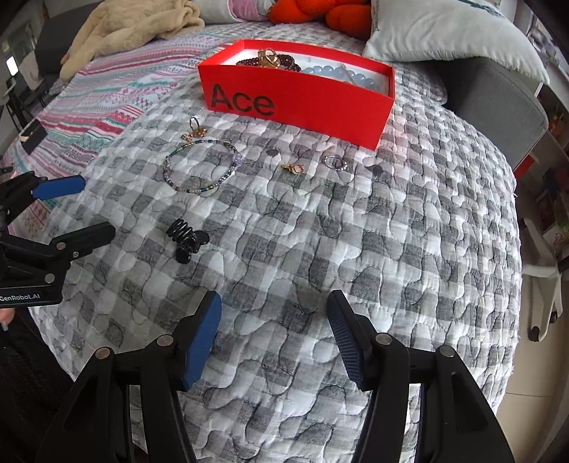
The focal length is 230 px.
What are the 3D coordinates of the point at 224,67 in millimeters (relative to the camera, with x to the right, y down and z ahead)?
(-53, -151, 163)

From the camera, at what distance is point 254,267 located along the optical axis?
0.136 metres

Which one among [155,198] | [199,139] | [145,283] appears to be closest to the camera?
[145,283]

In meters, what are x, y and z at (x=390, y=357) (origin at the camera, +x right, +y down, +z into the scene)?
(0.037, 0.043, 0.064)

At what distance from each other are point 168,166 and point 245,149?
68 millimetres

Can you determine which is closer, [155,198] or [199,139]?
[155,198]

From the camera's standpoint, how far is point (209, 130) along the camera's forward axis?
0.648 ft

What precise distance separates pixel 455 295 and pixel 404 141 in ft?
0.514

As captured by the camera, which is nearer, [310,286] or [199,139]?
[310,286]

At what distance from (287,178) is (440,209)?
134mm

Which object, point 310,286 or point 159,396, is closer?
point 159,396

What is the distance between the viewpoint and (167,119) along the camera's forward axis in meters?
0.211

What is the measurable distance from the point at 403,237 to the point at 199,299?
14.3 centimetres

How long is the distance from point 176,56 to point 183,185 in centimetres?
55.3

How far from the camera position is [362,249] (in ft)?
0.471

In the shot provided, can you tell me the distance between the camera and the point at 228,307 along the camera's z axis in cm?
12.3

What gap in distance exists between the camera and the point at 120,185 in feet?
0.533

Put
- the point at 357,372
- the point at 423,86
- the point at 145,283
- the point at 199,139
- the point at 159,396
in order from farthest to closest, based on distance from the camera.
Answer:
the point at 423,86 → the point at 199,139 → the point at 145,283 → the point at 357,372 → the point at 159,396

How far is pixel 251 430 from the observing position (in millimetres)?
89

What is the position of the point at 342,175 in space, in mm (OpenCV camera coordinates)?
(47, -45, 173)

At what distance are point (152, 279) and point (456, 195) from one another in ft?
0.882

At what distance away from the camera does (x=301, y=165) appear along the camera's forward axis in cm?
17.5

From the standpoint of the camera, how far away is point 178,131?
19.8 centimetres
